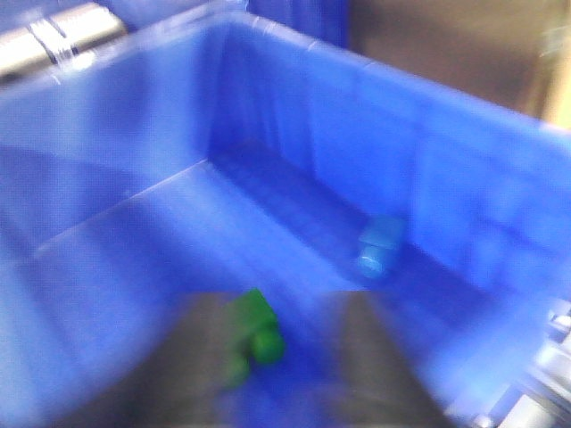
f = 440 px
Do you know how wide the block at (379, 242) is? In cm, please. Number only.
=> 4
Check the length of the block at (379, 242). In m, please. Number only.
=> 0.06
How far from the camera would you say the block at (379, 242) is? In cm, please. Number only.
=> 39
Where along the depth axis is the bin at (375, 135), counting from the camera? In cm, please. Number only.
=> 39
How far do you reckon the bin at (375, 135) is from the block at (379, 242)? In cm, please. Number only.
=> 10
